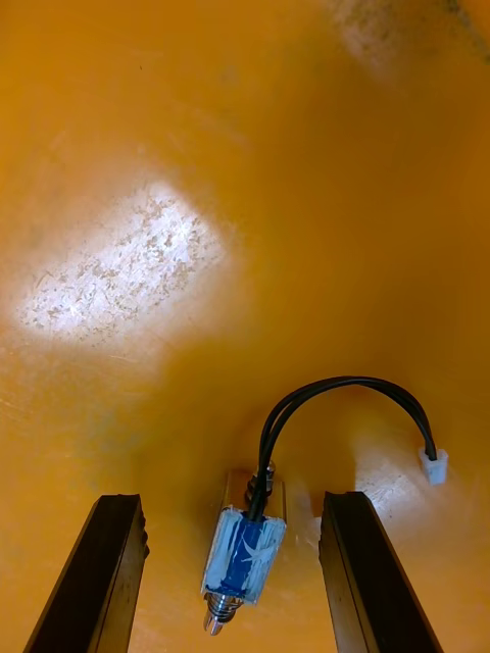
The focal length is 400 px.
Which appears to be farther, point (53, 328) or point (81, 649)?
point (53, 328)

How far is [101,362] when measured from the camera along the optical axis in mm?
101

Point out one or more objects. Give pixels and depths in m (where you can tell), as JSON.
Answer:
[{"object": "white connector", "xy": [436, 468], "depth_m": 0.097}, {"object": "black cable", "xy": [343, 382]}]

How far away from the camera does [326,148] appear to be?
0.08 metres

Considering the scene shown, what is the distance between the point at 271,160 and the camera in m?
0.09

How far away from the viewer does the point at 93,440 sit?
0.11 meters

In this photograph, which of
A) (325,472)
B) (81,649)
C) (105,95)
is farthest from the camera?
(325,472)

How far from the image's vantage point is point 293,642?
124 millimetres

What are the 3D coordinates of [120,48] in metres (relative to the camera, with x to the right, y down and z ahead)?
(-0.023, -0.055, 0.081)

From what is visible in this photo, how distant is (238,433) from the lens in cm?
10.4

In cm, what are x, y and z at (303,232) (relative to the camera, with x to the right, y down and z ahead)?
(1.5, -1.9, 8.9)

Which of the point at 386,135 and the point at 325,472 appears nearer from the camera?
the point at 386,135

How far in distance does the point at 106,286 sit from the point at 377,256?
63 mm

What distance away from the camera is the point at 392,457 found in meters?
0.10

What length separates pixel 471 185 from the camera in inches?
3.32

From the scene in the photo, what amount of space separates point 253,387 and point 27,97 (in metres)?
0.08

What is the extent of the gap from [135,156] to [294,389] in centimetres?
6.5
